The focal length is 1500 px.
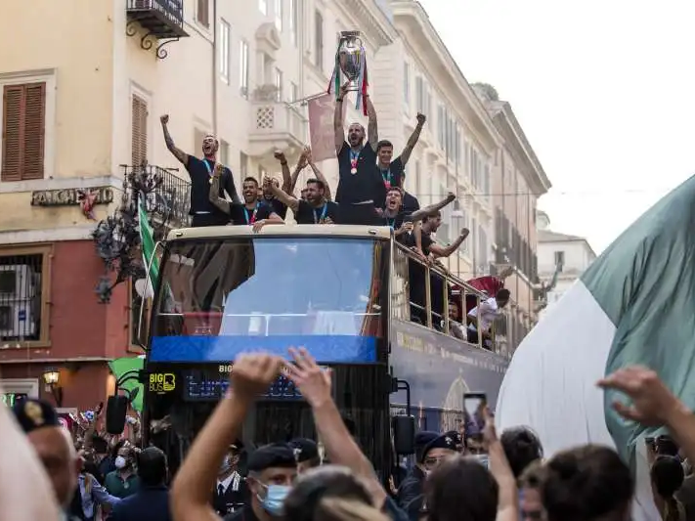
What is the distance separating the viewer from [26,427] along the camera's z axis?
13.7ft

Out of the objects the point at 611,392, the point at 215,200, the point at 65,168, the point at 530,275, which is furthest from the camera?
the point at 530,275

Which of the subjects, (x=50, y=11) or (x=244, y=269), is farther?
(x=50, y=11)

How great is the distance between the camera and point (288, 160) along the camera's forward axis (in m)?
35.3

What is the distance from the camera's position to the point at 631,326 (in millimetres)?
8934

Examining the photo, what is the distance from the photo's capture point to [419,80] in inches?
2008

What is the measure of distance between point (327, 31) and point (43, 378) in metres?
17.1

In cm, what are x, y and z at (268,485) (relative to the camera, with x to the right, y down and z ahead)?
(-31, 89, 597)

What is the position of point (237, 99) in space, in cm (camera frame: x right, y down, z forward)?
(-246, -360, 3354)

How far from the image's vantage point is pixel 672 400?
3967 mm

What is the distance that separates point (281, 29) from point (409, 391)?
2390cm

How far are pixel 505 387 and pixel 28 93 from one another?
21271 millimetres

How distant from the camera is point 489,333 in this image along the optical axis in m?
20.4

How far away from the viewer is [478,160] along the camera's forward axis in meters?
62.4

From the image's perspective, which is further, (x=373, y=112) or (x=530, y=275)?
(x=530, y=275)

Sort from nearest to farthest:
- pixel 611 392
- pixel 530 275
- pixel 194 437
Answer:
pixel 611 392, pixel 194 437, pixel 530 275

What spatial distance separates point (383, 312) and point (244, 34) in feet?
70.1

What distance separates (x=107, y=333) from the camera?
2728 centimetres

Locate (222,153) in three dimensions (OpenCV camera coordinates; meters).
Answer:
(-2.69, -2.29, 32.35)

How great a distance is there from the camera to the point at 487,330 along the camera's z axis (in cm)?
2025

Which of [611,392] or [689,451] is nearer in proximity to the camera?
[689,451]

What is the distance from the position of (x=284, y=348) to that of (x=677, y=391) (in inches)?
223

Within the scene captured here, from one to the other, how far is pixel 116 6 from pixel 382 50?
19.8 m
